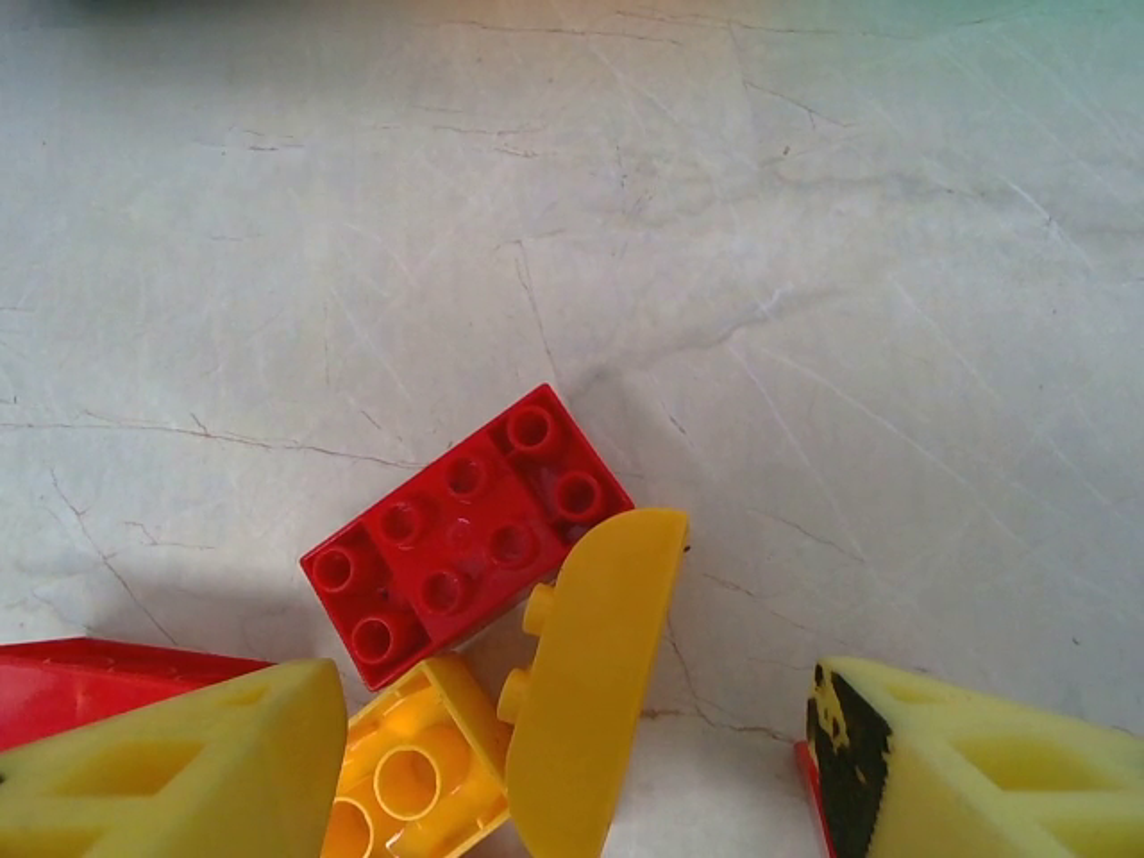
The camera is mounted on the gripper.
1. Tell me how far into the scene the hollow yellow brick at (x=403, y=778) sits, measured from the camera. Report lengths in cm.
About 13.2 cm from the camera.
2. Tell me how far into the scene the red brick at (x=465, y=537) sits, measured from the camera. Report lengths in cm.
About 13.8 cm from the camera.
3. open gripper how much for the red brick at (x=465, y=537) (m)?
That'd be about 0.032 m.
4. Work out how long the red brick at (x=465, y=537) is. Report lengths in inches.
About 2.5 in.
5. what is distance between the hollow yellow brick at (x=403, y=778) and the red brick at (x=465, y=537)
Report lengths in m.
Around 0.046 m, point to point.
